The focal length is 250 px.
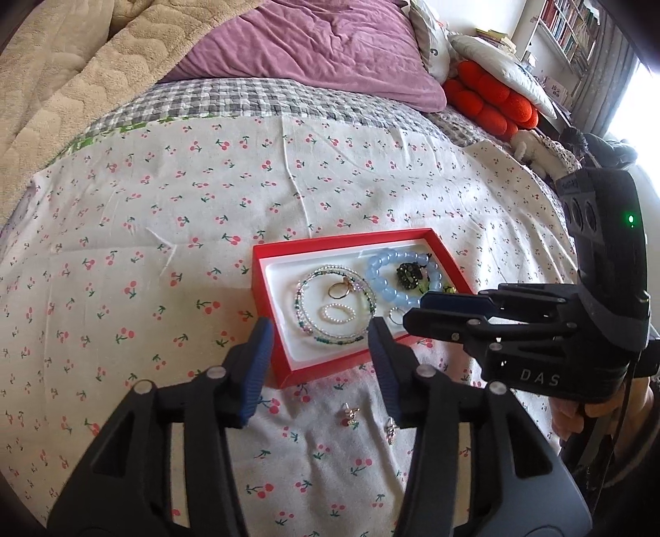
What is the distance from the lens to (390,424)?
0.17 m

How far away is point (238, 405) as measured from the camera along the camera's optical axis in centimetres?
6.3

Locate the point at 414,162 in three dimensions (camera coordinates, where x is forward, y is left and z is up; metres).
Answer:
(0.399, -0.167, 0.170)

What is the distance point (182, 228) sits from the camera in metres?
0.22

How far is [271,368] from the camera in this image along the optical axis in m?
0.18

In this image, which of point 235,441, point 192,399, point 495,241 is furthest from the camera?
point 495,241

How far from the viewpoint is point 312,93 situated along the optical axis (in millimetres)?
420

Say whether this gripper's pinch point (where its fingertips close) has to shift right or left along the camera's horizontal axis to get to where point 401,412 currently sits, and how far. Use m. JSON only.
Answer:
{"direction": "right", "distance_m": 0.025}

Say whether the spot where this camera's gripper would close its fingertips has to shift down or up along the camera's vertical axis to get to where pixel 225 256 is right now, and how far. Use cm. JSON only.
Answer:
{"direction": "up", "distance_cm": 3.8}

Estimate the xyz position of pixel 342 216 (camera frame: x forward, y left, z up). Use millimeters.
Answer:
(285, -26, 50)

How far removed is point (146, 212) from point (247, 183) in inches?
4.68

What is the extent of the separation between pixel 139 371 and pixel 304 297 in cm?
14.3

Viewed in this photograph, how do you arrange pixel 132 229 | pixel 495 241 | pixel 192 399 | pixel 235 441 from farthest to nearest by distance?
1. pixel 495 241
2. pixel 132 229
3. pixel 235 441
4. pixel 192 399

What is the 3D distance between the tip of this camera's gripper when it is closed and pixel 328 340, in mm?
39

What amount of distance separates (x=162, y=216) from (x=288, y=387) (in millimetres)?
194

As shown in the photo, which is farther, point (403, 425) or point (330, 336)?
point (330, 336)

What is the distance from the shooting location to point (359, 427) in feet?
0.55

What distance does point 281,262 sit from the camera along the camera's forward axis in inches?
7.46

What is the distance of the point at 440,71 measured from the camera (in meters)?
0.60

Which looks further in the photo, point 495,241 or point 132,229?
point 495,241

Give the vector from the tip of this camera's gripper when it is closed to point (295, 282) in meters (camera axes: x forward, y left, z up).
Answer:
(0.056, 0.017, 0.018)

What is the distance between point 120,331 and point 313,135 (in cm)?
33.2

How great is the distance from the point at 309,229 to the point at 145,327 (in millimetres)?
185

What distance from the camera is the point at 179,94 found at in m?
0.31

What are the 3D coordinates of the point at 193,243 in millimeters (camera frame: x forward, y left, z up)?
(220, 119, 16)

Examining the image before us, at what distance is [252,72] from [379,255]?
48.2 cm
